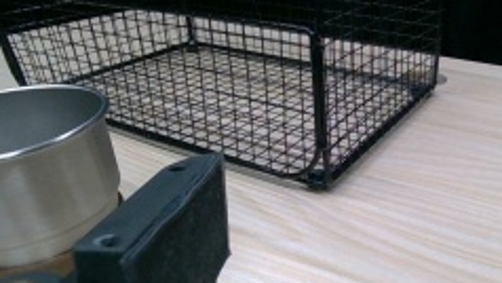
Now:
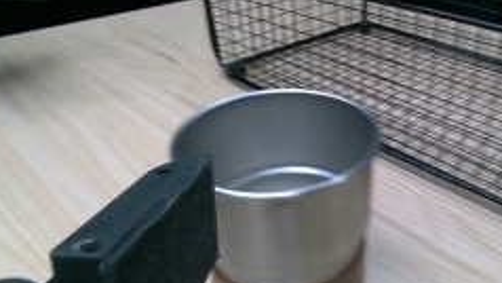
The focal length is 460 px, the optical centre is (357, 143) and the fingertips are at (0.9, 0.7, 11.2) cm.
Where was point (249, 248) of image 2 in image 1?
out of view
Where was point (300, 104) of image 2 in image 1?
[37, 98]
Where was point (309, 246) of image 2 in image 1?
[47, 202]
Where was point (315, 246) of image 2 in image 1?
[55, 201]
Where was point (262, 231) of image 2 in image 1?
out of view
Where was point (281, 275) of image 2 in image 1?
[23, 242]
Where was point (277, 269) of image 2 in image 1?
[17, 235]
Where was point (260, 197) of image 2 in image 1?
out of view
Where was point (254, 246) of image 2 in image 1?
out of view
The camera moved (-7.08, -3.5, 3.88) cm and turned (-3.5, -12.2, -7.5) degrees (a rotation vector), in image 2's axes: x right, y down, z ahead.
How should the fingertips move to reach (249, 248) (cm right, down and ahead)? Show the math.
Match in image 1: out of view, so can't triangulate
Estimated depth ≈ 15.9 cm
Right of the camera = (x - centre x) * depth / focal length = (249 - 357) * 15.9 / 460 = -3.7 cm
Down from the camera = (y - centre y) * depth / focal length = (248 - 143) * 15.9 / 460 = 3.6 cm
From the fingertips = (right, down, depth) - fingertips = (-3.7, 3.6, 15.9) - (0.9, 0.7, 11.2) = (-4.6, 2.9, 4.7) cm
Between the fingers? no
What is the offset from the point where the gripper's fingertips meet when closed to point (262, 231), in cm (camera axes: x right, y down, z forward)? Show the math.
Match in image 1: out of view, so can't triangulate
Estimated depth ≈ 15.3 cm
Right of the camera = (x - centre x) * depth / focal length = (262 - 357) * 15.3 / 460 = -3.2 cm
Down from the camera = (y - centre y) * depth / focal length = (231 - 143) * 15.3 / 460 = 2.9 cm
From the fingertips = (right, down, depth) - fingertips = (-3.2, 2.9, 15.3) - (0.9, 0.7, 11.2) = (-4.1, 2.2, 4.1) cm
Between the fingers? no
